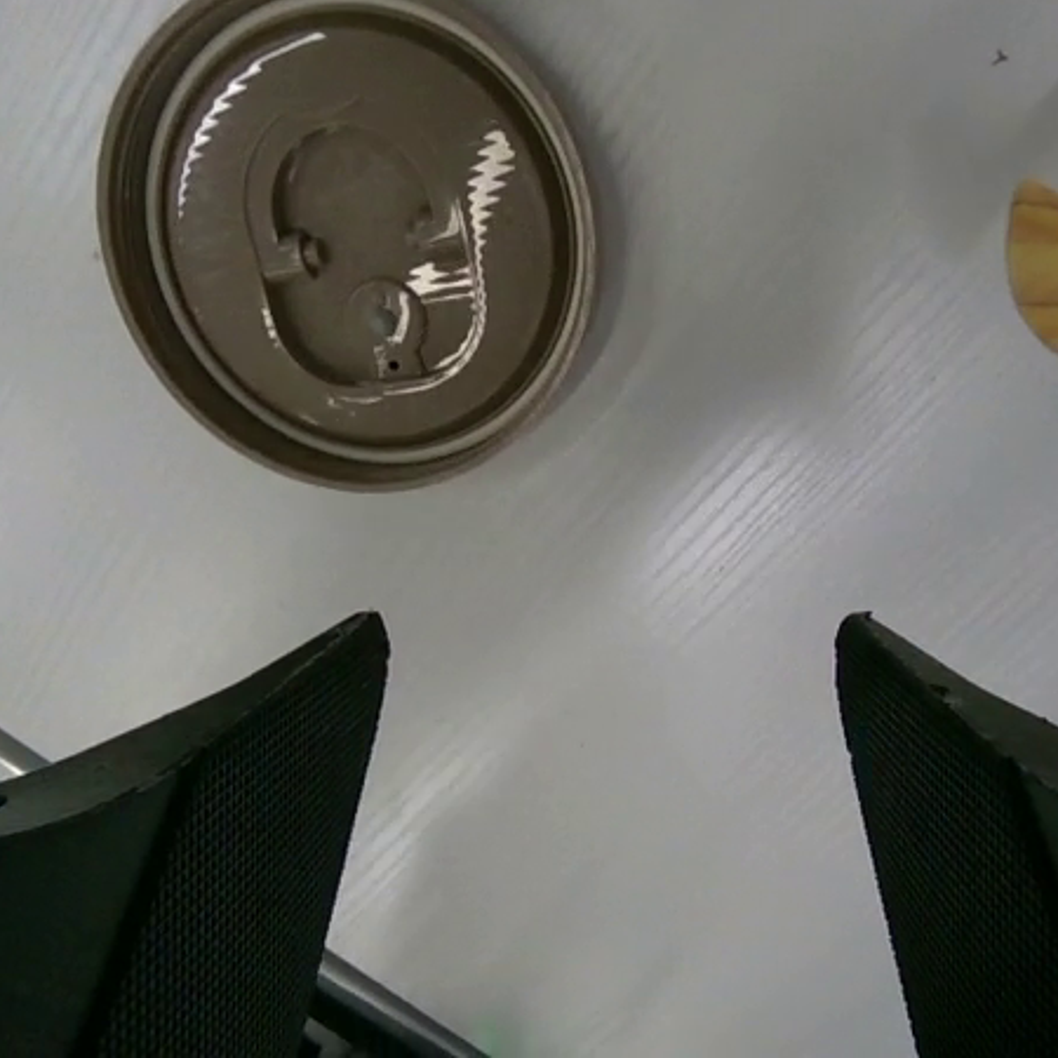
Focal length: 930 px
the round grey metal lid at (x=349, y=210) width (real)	11.3 cm
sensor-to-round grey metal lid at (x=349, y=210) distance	21.7 cm
